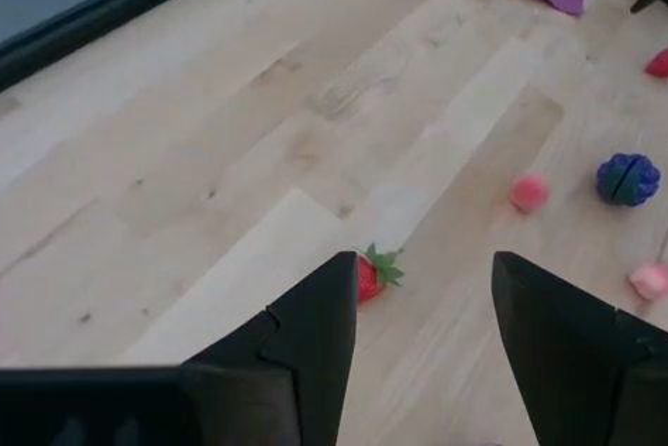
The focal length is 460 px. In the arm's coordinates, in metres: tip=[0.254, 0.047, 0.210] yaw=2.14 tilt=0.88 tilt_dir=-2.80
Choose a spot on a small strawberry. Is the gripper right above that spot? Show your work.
Small strawberry: pixel (376, 274)
Going straight down, the gripper lands at: (316, 383)
Gap right in the image ≈ 0.032 m
Gap up in the image ≈ 0.066 m
Image right, in the arm's axes = (cos(yaw), sin(yaw)) = (cos(2.14), sin(2.14)) = (-0.539, 0.842)
Image up, in the arm's axes = (-sin(yaw), cos(yaw)) = (-0.842, -0.539)
Move = gap right × image right + gap up × image up = 0.032 × (-0.539, 0.842) + 0.066 × (-0.842, -0.539) = (-0.073, -0.009) m
Goal = tip + move = (0.254, 0.047) + (-0.073, -0.009) = (0.181, 0.038) m
Length of the move = √((-0.073)² + (-0.009)²) = 0.074 m
Lined up (within 0.02 m)? 0.074 ≥ 0.02, so no
